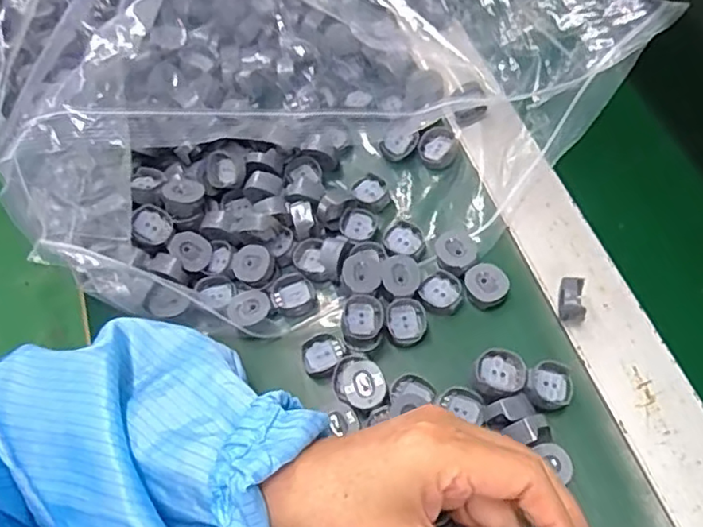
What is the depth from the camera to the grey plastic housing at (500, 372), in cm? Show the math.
Edge pixels: (473, 374), (527, 374)
Actual size across the view ≈ 3.2 cm
Size in the image = 527 - 473 = 54 px
Focal length ≈ 630 px
Distance = focal length * actual size / size in the image = 630 * 3.2 / 54 = 37.3 cm
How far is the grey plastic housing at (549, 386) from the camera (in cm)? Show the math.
Edge pixels: (549, 361), (549, 413)
Actual size across the view ≈ 3.0 cm
Size in the image = 413 - 361 = 52 px
Distance = focal length * actual size / size in the image = 630 * 3.0 / 52 = 36.3 cm
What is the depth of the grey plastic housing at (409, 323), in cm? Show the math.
Edge pixels: (406, 298), (406, 347)
Actual size across the view ≈ 3.2 cm
Size in the image = 347 - 298 = 49 px
Distance = focal length * actual size / size in the image = 630 * 3.2 / 49 = 41.1 cm
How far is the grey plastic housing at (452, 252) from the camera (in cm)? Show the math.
Edge pixels: (455, 234), (455, 275)
Actual size across the view ≈ 2.8 cm
Size in the image = 275 - 234 = 41 px
Distance = focal length * actual size / size in the image = 630 * 2.8 / 41 = 43.0 cm
